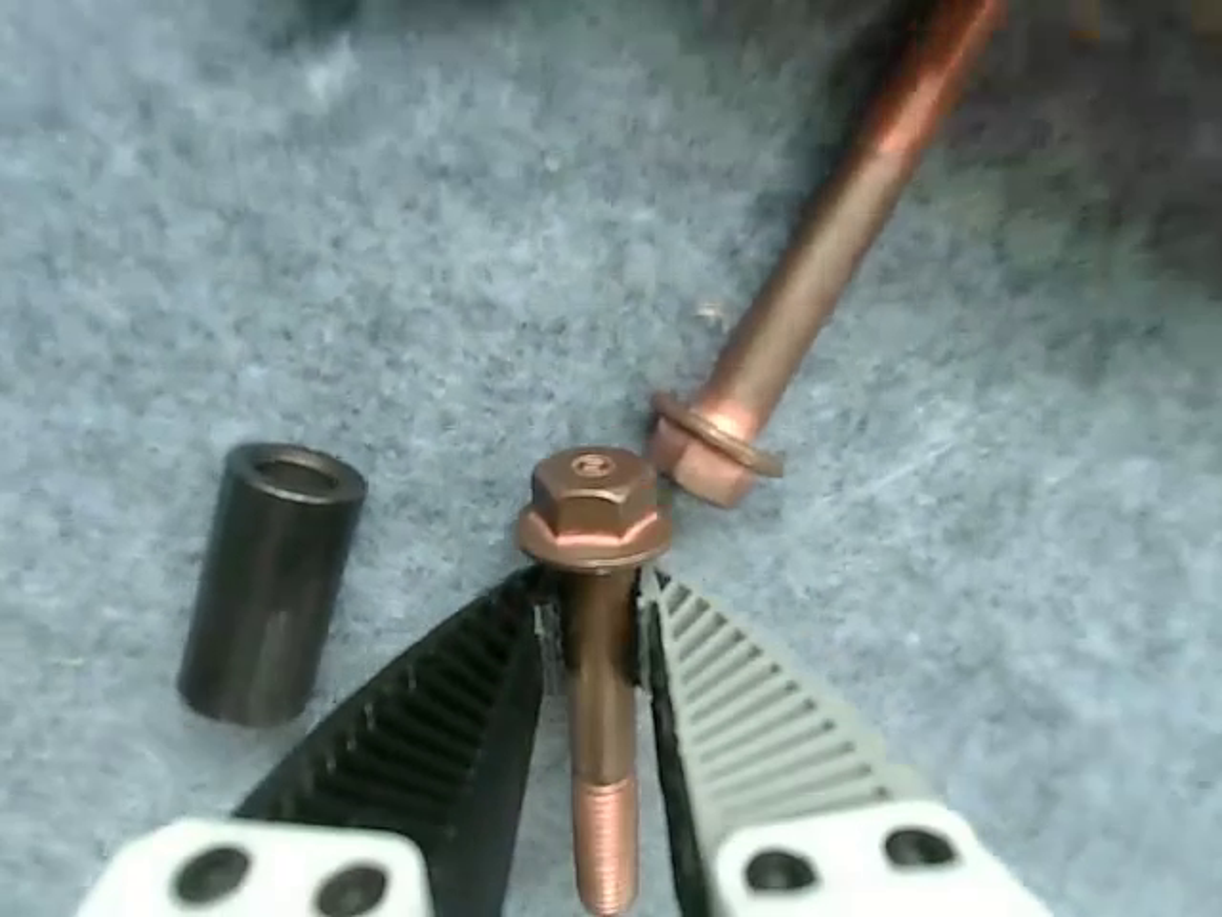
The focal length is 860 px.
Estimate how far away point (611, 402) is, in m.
0.12
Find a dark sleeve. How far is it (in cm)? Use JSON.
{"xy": [273, 585], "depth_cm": 10.9}
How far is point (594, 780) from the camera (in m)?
0.12
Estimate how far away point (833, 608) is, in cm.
13.6
